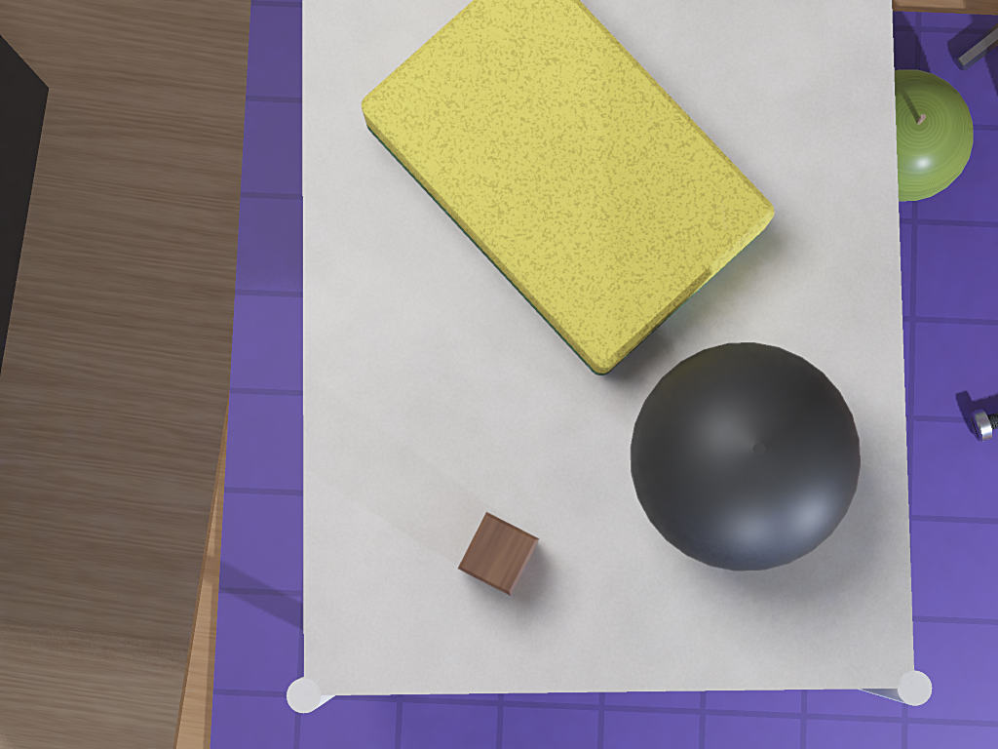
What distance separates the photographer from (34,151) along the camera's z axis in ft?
5.58

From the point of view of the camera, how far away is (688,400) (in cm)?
56.3

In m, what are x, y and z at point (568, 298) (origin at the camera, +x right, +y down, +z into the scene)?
(0.021, -0.022, 0.596)

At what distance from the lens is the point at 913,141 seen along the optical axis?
3.058 ft

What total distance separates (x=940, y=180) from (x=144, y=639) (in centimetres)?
93.6

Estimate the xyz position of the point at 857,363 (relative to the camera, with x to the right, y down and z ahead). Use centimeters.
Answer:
(11.1, -0.3, 62.1)

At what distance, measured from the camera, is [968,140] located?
944 mm

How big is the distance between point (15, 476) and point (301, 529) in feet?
2.55

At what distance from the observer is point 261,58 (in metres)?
0.99

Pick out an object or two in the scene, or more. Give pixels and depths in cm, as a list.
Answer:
- sponge (567,169): 60.0 cm
- block (498,553): 58.9 cm

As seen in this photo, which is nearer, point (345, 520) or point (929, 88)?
point (345, 520)

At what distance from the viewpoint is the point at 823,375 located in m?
0.57

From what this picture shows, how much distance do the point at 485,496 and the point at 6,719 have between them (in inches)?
45.24

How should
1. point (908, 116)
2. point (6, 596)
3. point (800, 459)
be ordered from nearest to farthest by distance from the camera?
point (800, 459)
point (908, 116)
point (6, 596)

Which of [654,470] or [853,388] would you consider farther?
[853,388]

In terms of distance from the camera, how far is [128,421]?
1689mm

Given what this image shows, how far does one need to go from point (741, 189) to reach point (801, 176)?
3.6cm

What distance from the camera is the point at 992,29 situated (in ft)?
3.25
